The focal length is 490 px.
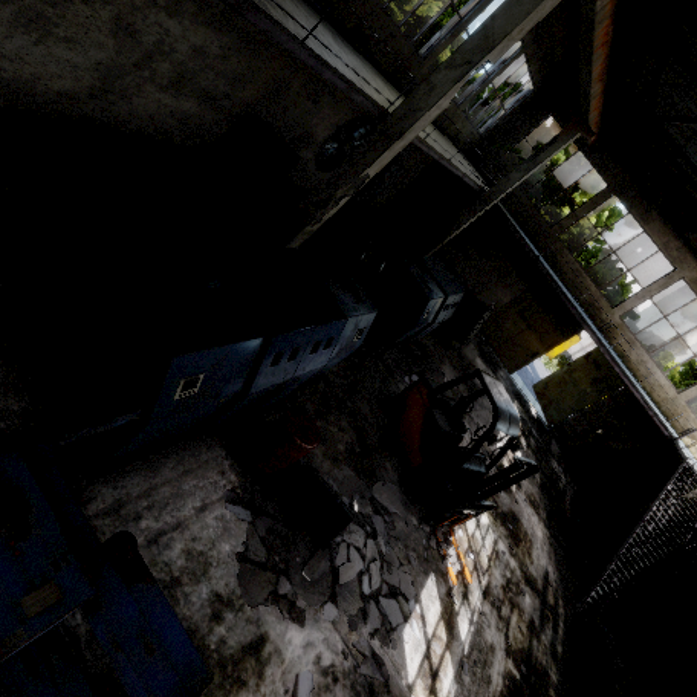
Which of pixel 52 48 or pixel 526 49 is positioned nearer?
pixel 52 48

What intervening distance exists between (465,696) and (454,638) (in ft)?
2.65

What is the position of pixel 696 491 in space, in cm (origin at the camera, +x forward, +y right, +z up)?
(1621, 1162, -477)

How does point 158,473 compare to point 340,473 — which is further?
point 340,473

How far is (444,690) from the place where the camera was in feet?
24.3

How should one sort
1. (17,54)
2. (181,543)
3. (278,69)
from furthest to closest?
(278,69) > (17,54) > (181,543)

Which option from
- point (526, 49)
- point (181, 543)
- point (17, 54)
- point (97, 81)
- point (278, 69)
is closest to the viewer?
point (181, 543)

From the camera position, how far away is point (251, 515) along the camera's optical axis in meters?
6.57

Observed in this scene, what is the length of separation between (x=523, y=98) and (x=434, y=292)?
445 inches

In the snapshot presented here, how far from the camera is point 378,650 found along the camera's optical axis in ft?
22.6

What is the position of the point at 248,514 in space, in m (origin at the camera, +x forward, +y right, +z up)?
(6.55, -1.31, -2.18)

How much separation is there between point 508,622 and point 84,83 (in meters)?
12.3

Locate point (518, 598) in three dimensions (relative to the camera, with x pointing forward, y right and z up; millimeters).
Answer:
(10725, 3720, -5437)

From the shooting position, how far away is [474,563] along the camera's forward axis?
400 inches

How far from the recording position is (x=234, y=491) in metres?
6.59

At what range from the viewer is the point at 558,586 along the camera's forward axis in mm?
12660

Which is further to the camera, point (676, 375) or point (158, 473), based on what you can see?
point (676, 375)

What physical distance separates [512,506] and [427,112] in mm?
10295

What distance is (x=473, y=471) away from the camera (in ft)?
32.3

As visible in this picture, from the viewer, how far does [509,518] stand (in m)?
12.8

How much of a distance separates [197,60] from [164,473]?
23.1 ft

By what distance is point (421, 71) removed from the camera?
12.9 metres

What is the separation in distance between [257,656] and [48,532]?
344cm
